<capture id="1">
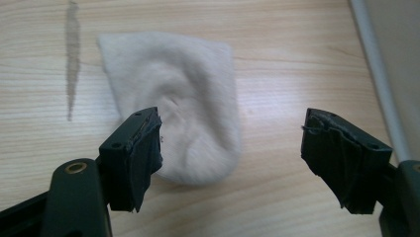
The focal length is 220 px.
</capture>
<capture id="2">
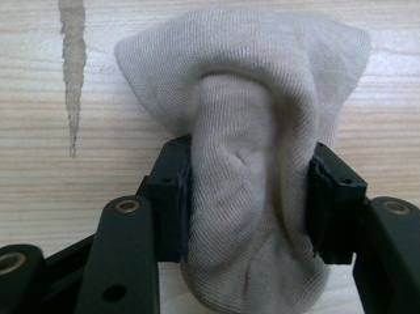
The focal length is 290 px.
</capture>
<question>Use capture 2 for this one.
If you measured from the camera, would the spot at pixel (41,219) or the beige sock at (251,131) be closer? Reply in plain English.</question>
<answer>The beige sock at (251,131) is in front.</answer>
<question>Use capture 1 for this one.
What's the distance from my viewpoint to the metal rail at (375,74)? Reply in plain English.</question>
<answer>I'd say 185 mm.</answer>
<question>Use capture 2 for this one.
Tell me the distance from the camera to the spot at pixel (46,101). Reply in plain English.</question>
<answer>Maybe 106 mm.</answer>
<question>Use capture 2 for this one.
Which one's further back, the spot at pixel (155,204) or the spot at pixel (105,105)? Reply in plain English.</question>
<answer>The spot at pixel (105,105) is farther.</answer>
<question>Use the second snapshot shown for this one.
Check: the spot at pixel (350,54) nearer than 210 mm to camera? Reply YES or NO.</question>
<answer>YES.</answer>
